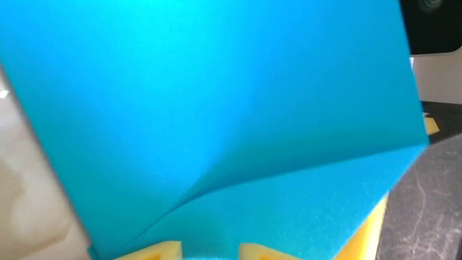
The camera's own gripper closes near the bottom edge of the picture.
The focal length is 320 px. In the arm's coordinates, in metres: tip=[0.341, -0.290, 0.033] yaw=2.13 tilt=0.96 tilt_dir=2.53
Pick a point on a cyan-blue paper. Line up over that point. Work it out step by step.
Cyan-blue paper: at (216, 94)
Going straight down, the gripper lands at: (211, 257)
Gap right in the image ≈ -0.005 m
Gap up in the image ≈ 0.048 m
Image right, in the arm's axes = (cos(yaw), sin(yaw)) = (cos(2.13), sin(2.13)) = (-0.531, 0.848)
Image up, in the arm's axes = (-sin(yaw), cos(yaw)) = (-0.848, -0.531)
Move = gap right · image right + gap up · image up = -0.005 · (-0.531, 0.848) + 0.048 · (-0.848, -0.531) = (-0.038, -0.030) m
Goal = tip + move = (0.341, -0.290) + (-0.038, -0.030) = (0.303, -0.320) m
Distance to move = √((-0.038)² + (-0.030)²) = 0.048 m
Lined up before the move (within 0.02 m)? 0.048 ≥ 0.02, so no
